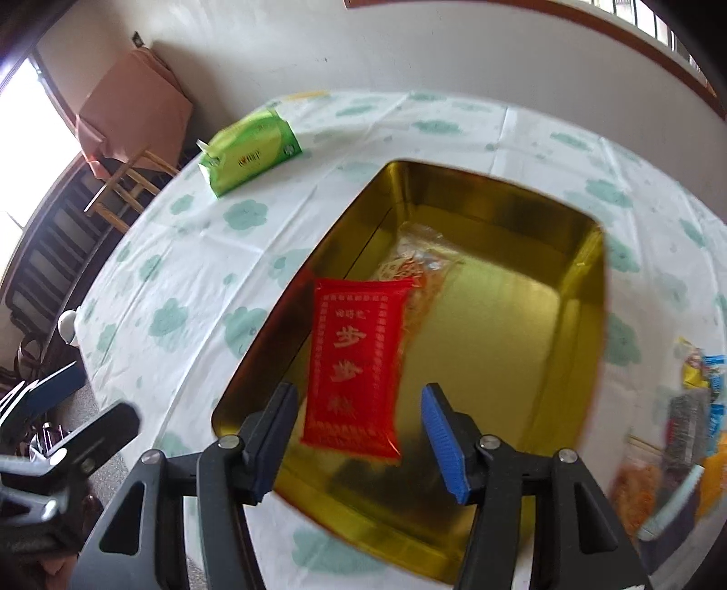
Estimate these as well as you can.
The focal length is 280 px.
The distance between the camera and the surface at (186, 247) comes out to 294 mm.
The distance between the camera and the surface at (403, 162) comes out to 192 mm.
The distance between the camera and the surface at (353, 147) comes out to 307 mm.
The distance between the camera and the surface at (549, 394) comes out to 141 mm.
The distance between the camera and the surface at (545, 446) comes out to 123 mm.
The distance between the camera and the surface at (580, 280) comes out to 162 mm.
